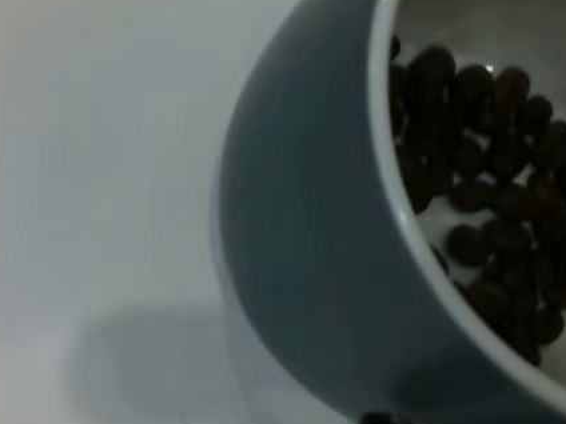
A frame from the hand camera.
What is the Euclidean distance between the point at (146, 211) and the point at (276, 378)? Use centimeters. Answer in a sentence. Answer: The vector from the point at (146, 211) to the point at (276, 378) has a length of 4 cm.
Estimate the real-world distance between the point at (63, 344) and the point at (116, 82). Use centimeters. Answer in a sentence. Answer: Measured in 3D, the distance from the point at (63, 344) to the point at (116, 82) is 5 cm.
please estimate depth for the point at (146, 211)
Use centimeters. Answer in a sentence. Answer: The point at (146, 211) lies at roughly 17 cm from the camera.
